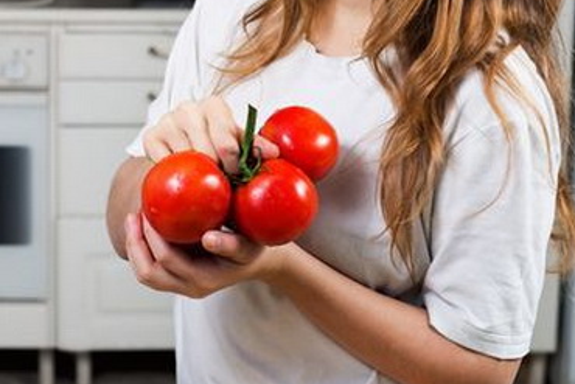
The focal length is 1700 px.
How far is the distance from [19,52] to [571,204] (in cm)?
205

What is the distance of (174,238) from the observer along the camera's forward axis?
4.18 ft

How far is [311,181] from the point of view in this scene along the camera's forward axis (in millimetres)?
1348

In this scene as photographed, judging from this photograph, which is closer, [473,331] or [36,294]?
[473,331]

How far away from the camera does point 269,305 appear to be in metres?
1.53

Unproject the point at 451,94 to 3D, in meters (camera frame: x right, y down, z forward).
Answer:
(0.14, -0.08, 1.42)

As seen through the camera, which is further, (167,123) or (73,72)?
(73,72)

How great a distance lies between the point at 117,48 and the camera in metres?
3.51

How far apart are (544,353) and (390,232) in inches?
93.9

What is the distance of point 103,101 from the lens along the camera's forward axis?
11.6 feet

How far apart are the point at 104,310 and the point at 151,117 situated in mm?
2094

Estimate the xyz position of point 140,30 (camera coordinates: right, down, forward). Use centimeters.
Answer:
(-30, -34, 351)

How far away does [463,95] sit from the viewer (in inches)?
55.7

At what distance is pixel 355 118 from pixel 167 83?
0.79ft

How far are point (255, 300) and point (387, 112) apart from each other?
0.22 metres

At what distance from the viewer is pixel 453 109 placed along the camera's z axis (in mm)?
1417

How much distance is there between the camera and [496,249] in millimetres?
1418

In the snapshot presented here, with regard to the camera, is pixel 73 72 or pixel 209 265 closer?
pixel 209 265

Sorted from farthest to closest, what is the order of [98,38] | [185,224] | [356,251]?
[98,38]
[356,251]
[185,224]

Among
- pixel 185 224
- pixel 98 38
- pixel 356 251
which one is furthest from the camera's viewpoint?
pixel 98 38

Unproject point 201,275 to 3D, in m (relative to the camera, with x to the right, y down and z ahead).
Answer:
(-0.07, 0.06, 1.31)

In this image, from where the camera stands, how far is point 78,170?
11.7ft

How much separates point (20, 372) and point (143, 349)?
320mm
